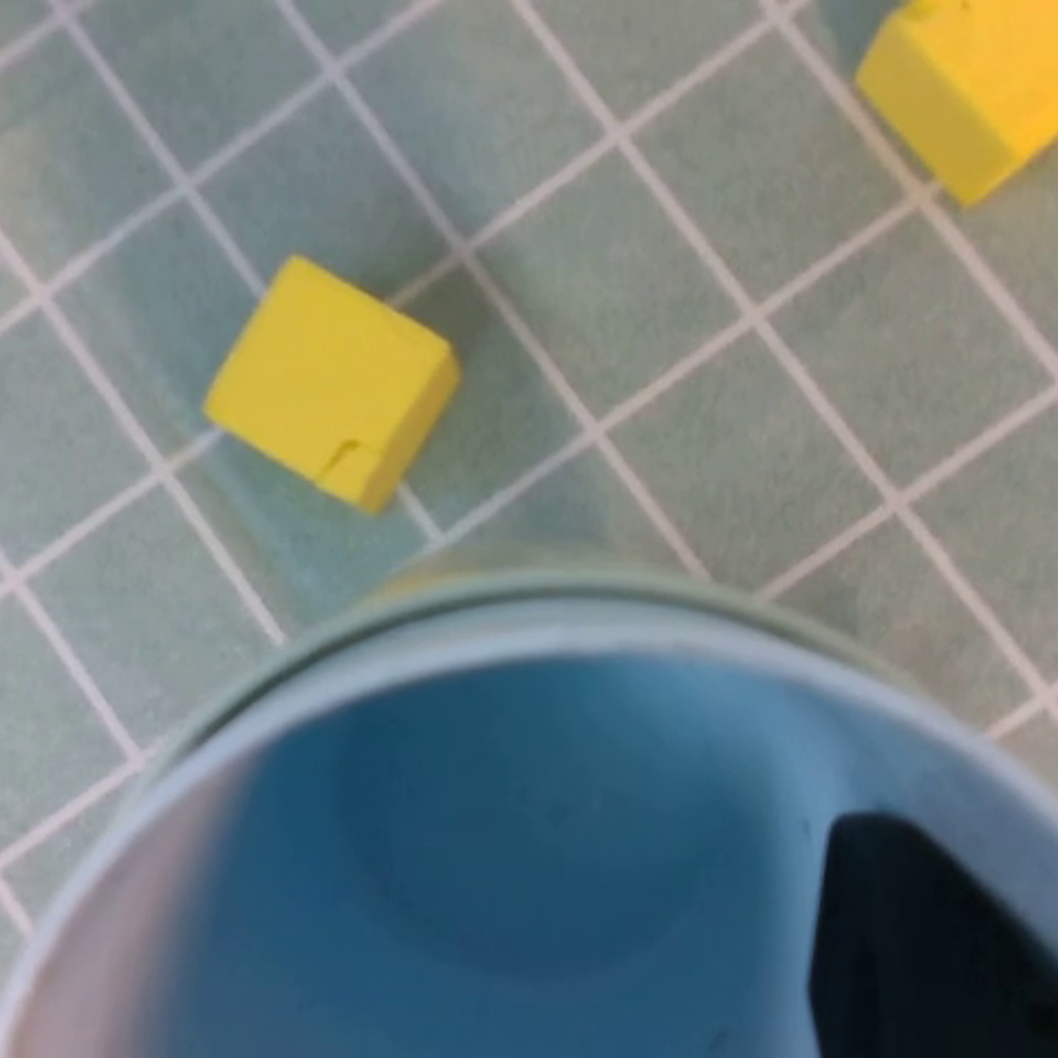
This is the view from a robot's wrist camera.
### What's the actual width across the yellow cube @ [331, 384]?
4.1 cm

### distance from camera to the yellow cube @ [331, 384]?
24.6 cm

